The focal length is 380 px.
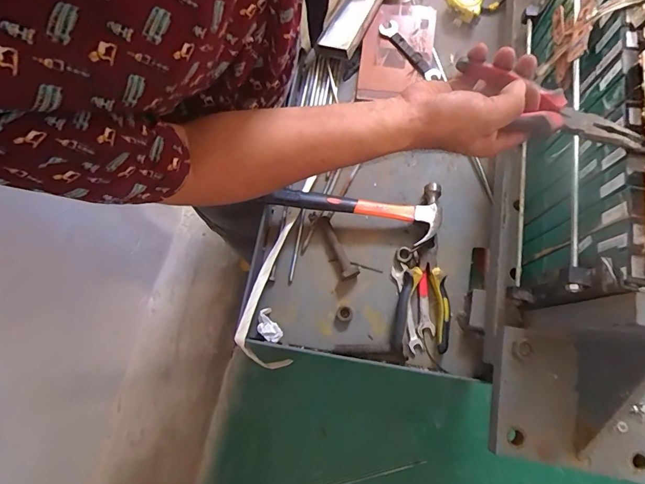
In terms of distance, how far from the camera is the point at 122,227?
40.19 inches

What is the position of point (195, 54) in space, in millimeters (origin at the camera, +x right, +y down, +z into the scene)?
(-85, -125, 260)

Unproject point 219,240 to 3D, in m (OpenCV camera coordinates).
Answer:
(-0.357, -0.004, 1.330)

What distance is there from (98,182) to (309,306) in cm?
39.6

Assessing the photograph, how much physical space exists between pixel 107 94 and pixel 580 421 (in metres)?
0.58

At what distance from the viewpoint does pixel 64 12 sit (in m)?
0.20

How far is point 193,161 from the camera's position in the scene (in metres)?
0.36

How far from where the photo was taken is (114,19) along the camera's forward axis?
0.21m

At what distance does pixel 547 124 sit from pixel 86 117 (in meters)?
0.38

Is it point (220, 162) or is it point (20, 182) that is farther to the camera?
point (220, 162)

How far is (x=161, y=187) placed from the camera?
35.1 centimetres

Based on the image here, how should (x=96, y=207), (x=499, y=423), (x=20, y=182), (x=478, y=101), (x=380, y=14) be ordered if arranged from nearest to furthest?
(x=20, y=182)
(x=478, y=101)
(x=499, y=423)
(x=380, y=14)
(x=96, y=207)

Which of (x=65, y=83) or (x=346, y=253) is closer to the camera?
(x=65, y=83)

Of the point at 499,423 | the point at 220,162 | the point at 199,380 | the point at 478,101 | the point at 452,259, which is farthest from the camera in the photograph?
the point at 199,380

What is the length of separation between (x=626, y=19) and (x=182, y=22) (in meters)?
0.45

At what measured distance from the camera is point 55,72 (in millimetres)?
205

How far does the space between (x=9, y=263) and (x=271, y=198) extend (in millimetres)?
556

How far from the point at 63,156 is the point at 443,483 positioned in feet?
4.41

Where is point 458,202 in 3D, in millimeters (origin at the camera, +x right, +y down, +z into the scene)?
(245, -70, 664)

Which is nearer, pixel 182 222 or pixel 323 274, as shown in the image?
pixel 323 274

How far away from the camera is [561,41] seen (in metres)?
0.48

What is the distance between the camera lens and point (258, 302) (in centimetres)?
61.1

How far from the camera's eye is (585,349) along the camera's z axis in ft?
1.49
